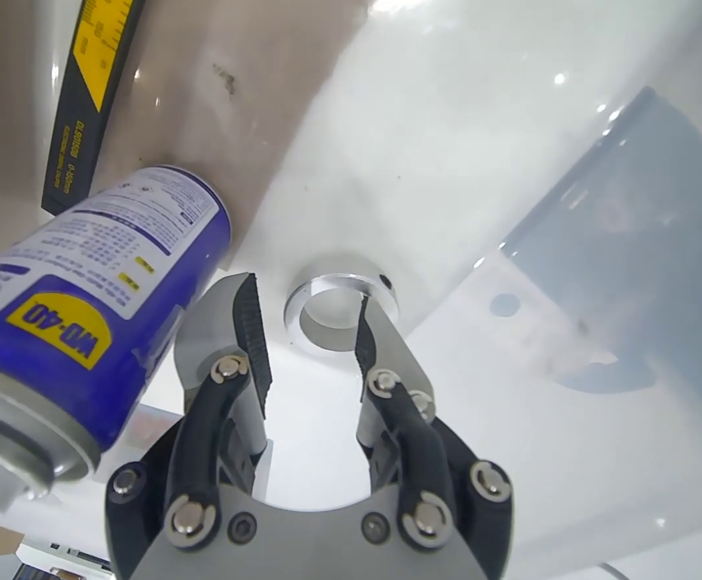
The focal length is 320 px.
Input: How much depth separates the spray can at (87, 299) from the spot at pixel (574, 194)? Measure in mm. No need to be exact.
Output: 62 mm
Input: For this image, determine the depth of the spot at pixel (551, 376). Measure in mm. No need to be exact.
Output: 185 mm
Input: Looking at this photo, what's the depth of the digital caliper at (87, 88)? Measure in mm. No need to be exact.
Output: 89 mm
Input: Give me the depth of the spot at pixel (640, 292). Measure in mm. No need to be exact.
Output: 150 mm
